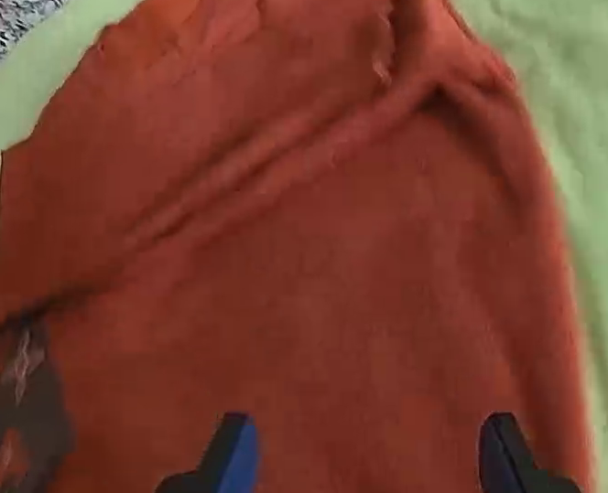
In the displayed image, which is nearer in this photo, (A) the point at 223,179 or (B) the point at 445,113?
(B) the point at 445,113

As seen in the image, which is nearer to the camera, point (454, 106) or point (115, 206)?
point (454, 106)

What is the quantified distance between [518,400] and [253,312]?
0.14 m

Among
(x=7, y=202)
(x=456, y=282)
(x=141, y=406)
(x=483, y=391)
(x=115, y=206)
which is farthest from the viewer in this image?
(x=7, y=202)

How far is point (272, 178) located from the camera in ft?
0.94

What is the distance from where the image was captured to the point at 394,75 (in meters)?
0.26

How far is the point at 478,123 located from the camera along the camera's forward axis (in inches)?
8.64

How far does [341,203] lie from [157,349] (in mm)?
125

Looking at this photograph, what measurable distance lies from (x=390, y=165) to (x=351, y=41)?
9.0 centimetres

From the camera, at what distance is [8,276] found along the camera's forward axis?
413mm

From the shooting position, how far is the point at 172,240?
318mm

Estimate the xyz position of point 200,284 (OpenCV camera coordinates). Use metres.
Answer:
(-0.054, 0.019, 0.294)

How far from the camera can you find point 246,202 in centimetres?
29.2

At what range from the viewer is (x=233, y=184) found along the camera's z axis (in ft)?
0.98

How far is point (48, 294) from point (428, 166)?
10.82 inches

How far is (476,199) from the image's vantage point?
0.689ft

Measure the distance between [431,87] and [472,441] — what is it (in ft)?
0.51

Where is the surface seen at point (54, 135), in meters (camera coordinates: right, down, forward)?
(-0.227, -0.102, 0.471)

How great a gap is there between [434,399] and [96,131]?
355 mm

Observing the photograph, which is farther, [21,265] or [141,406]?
[21,265]

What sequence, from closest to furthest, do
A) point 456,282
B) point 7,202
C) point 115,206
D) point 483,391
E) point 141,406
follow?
point 483,391 < point 456,282 < point 141,406 < point 115,206 < point 7,202

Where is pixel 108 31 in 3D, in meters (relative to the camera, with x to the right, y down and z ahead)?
(-0.177, -0.192, 0.457)

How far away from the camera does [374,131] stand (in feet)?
0.85
